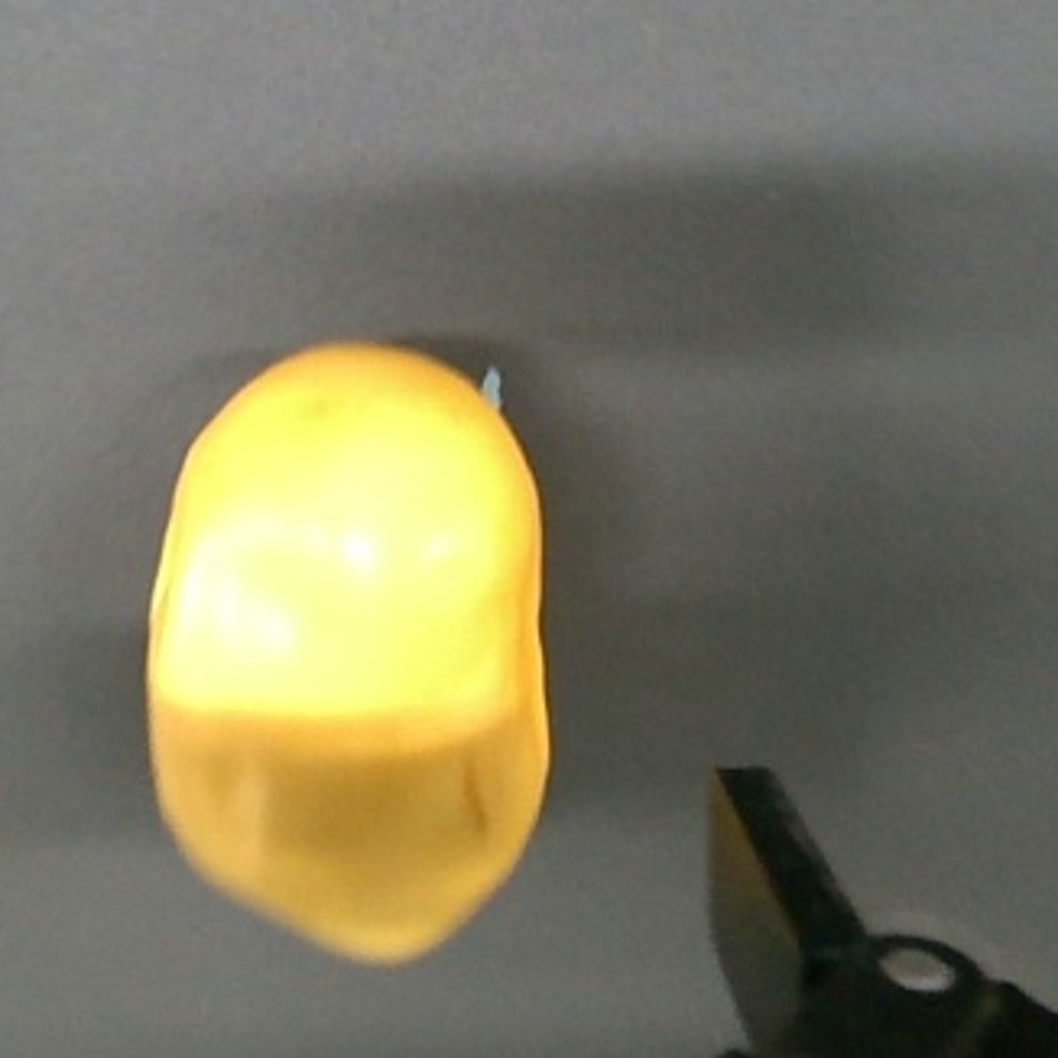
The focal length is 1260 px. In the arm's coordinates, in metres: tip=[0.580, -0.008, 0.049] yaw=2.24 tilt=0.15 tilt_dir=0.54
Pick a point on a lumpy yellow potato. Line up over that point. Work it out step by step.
Lumpy yellow potato: pixel (345, 660)
Spot straight below the gripper: (353, 856)
Error right in the image ≈ 0.000 m
Error up in the image ≈ 0.029 m
Image right, in the arm's axes = (cos(yaw), sin(yaw)) = (cos(2.24), sin(2.24)) = (-0.620, 0.784)
Image up, in the arm's axes = (-sin(yaw), cos(yaw)) = (-0.784, -0.620)
Move = error right · image right + error up · image up = 0.000 · (-0.620, 0.784) + 0.029 · (-0.784, -0.620) = (-0.023, -0.018) m
Goal = tip + move = (0.580, -0.008) + (-0.023, -0.018) = (0.557, -0.026) m
Length of the move = √((-0.023)² + (-0.018)²) = 0.029 m
Lined up before moving (within 0.02 m)? 0.029 ≥ 0.02, so no
